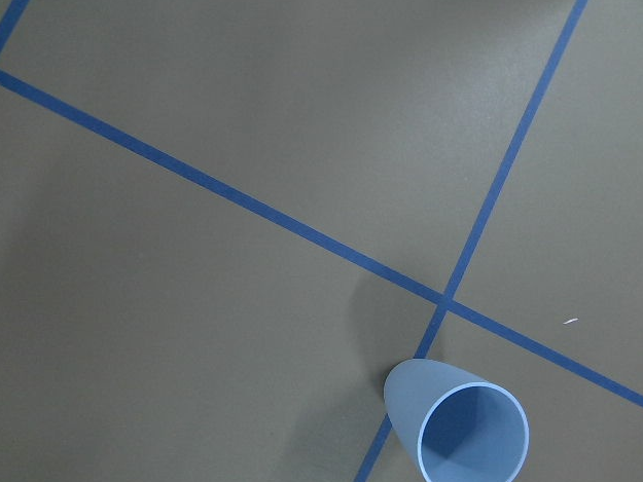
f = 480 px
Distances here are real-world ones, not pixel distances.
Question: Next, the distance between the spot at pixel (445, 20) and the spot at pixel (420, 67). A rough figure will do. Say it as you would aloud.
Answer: Five centimetres.

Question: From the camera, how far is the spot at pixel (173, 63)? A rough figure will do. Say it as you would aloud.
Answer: Thirty-seven centimetres.

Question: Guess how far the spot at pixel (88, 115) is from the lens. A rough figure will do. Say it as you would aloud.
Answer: Thirty-six centimetres.

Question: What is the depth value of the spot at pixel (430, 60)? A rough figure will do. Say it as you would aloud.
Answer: Forty centimetres.

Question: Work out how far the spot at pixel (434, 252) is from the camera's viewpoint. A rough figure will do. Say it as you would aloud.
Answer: Forty-one centimetres.

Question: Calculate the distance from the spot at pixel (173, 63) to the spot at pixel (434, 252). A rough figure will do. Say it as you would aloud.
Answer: Twenty-six centimetres.

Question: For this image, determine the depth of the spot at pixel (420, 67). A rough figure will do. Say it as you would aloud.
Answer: Forty centimetres.

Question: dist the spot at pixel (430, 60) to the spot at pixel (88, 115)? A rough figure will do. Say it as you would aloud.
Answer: Twenty-seven centimetres.

